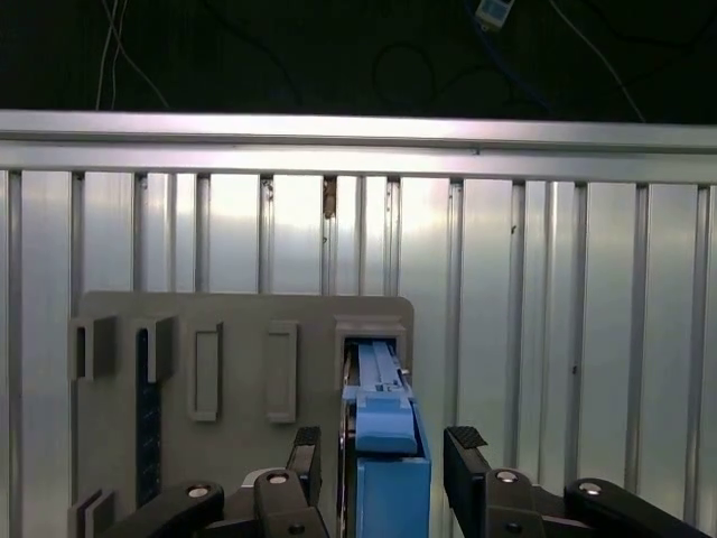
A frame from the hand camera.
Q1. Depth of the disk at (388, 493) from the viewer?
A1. 4.8 in.

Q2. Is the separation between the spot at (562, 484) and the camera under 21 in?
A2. Yep.

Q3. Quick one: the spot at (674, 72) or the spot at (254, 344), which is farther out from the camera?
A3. The spot at (674, 72).

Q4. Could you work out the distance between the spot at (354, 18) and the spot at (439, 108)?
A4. 11.9 in.

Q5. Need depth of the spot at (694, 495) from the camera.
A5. 11.4 in.

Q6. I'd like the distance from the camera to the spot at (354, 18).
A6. 42.5 in.

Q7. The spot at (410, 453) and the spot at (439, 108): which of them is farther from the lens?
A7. The spot at (439, 108).

